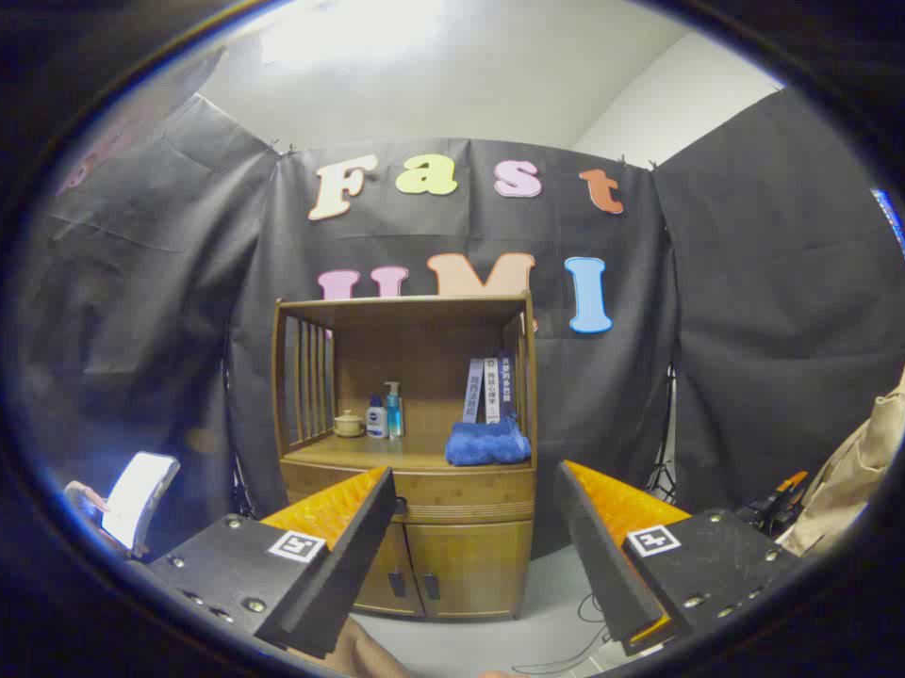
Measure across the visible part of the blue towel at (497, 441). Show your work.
True size: about 16.3 cm
Opposite edges: (447, 443), (527, 440)
Size in pixels = sqrt((527 - 447)^2 + (443 - 440)^2) = 80 px
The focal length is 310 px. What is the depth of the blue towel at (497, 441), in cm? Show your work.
Depth = focal length * true size / size in pixels = 310 * 16.3 / 80 = 63.2 cm
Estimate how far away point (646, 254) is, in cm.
106.3
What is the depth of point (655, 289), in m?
1.053
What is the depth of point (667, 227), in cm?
110.4
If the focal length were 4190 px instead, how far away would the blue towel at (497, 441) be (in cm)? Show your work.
Depth = focal length * true size / size in pixels = 4190 * 16.3 / 80 = 853.7 cm
